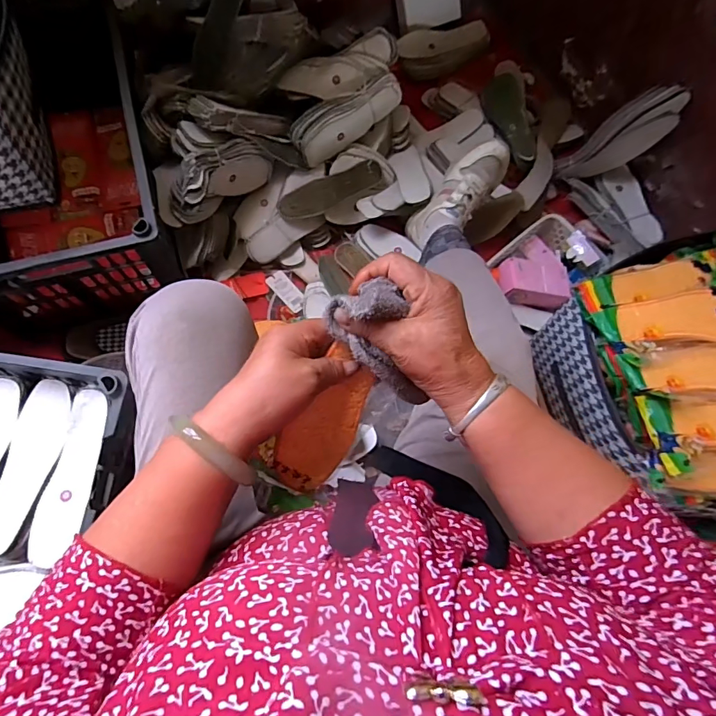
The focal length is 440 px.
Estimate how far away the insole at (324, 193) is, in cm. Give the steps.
Opposite edges: (283, 216), (379, 165)
Real size ≈ 21.9 cm
Apparent size = √((379 − 283)² + (216 − 165)²) = 109 px
Depth = focal length × real size / apparent size = 440 × 21.9 / 109 = 88.4 cm
